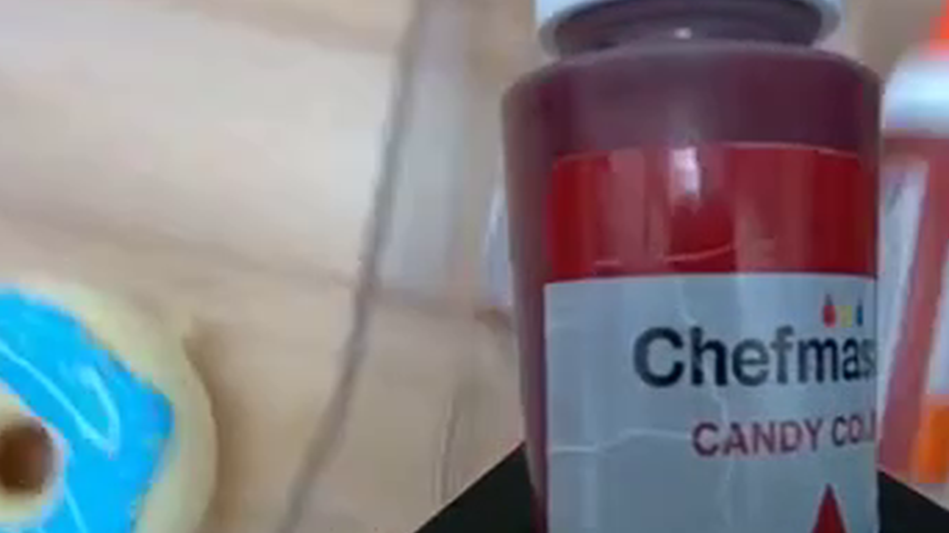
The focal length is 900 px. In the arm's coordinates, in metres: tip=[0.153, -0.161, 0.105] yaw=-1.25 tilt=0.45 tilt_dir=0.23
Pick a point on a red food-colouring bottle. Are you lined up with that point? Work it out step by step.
Red food-colouring bottle: pixel (686, 373)
Spot straight below the gripper: (687, 479)
Offset right in the image ≈ -0.006 m
Offset up in the image ≈ 0.011 m
Image right, in the arm's axes = (cos(yaw), sin(yaw)) = (cos(-1.25), sin(-1.25)) = (0.315, -0.949)
Image up, in the arm's axes = (-sin(yaw), cos(yaw)) = (0.949, 0.315)
Move = offset right × image right + offset up × image up = -0.006 × (0.315, -0.949) + 0.011 × (0.949, 0.315) = (0.009, 0.009) m
Goal = tip + move = (0.153, -0.161) + (0.009, 0.009) = (0.162, -0.152) m
Length of the move = √(0.009² + 0.009²) = 0.013 m
Lined up (within 0.02 m)? 0.013 < 0.02, so yes
